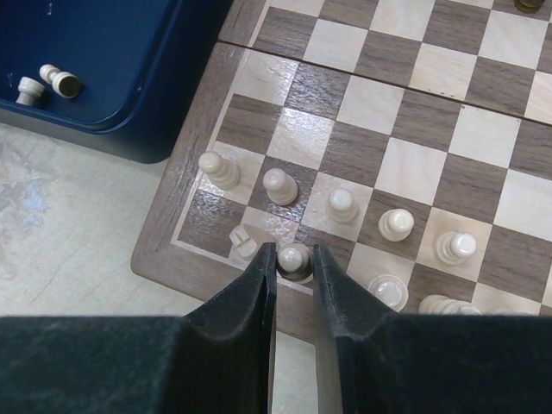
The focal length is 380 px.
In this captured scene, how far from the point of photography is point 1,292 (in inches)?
9.83

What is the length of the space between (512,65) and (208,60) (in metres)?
0.172

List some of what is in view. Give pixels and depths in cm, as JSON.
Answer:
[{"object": "board", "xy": [479, 185], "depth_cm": 18.3}]

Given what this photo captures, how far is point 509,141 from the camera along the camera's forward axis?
18.4 centimetres

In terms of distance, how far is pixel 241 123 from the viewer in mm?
213

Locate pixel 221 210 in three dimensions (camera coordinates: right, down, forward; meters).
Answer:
(-0.029, 0.002, 0.206)

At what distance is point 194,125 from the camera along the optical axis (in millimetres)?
219

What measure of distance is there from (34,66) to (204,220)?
0.186 m

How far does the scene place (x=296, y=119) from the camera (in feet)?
0.682

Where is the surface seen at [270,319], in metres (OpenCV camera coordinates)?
(-0.001, 0.028, 0.092)

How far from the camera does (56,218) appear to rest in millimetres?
253

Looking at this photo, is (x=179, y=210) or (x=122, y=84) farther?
(x=122, y=84)

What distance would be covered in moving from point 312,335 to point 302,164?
8.9 centimetres

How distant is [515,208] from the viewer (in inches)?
7.00

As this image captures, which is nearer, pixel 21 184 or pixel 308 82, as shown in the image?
pixel 308 82

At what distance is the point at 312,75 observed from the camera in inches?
8.31

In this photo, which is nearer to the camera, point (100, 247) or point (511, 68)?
point (511, 68)

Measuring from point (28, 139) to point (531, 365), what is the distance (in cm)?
31.3
